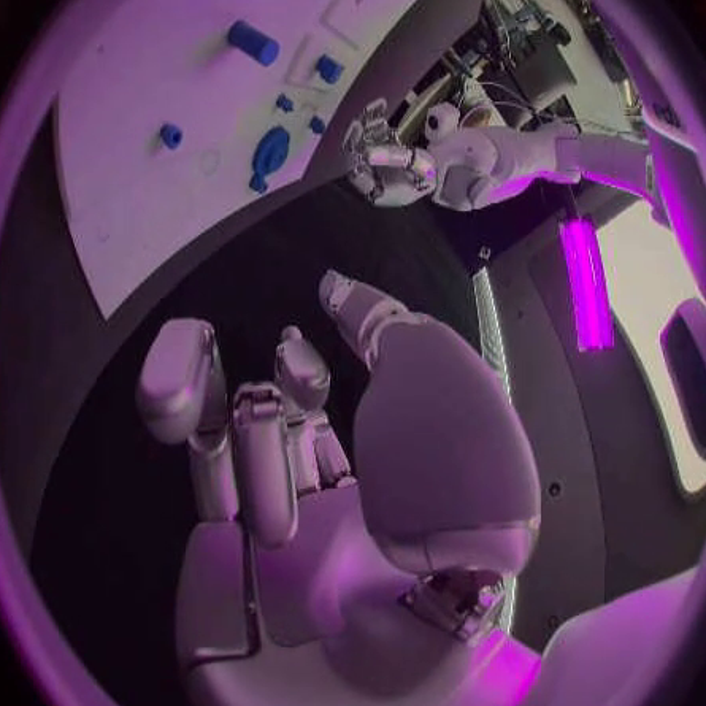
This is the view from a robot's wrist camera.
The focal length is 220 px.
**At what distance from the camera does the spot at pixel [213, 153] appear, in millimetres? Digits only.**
157

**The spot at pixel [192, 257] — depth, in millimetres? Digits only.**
256

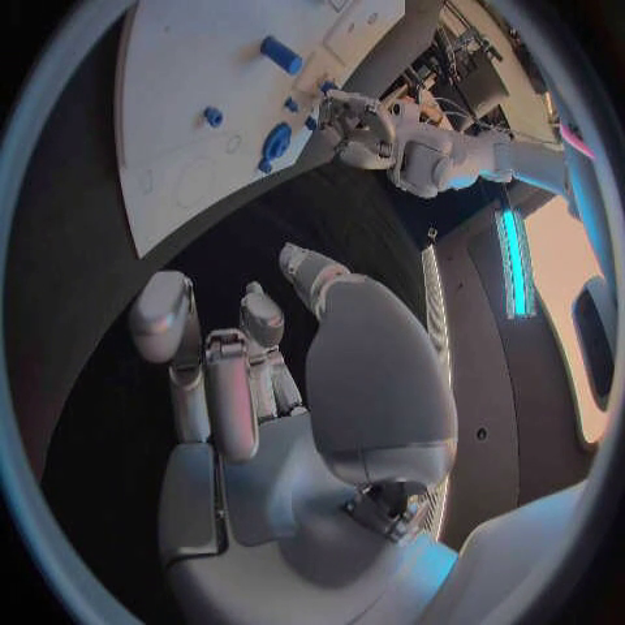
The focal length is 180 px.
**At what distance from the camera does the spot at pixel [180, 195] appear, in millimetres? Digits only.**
166

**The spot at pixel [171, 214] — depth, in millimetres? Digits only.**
172

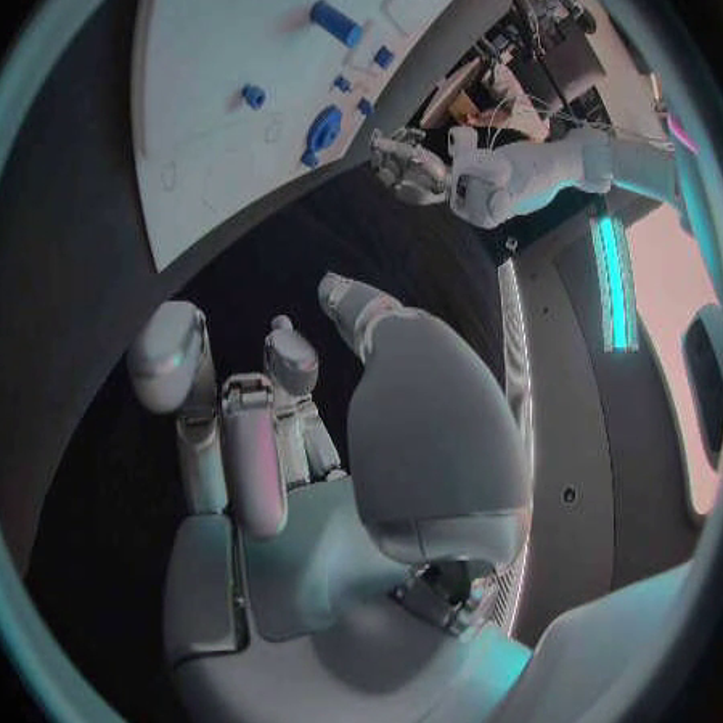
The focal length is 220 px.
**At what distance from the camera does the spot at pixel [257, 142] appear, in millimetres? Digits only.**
163

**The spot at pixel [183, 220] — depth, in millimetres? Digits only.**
148

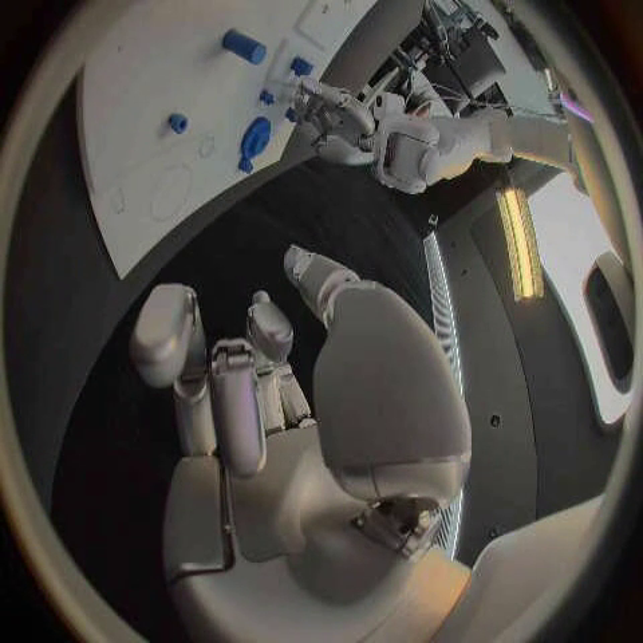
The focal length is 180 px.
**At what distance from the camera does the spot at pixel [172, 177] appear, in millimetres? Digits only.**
145

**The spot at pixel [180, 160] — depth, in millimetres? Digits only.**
139

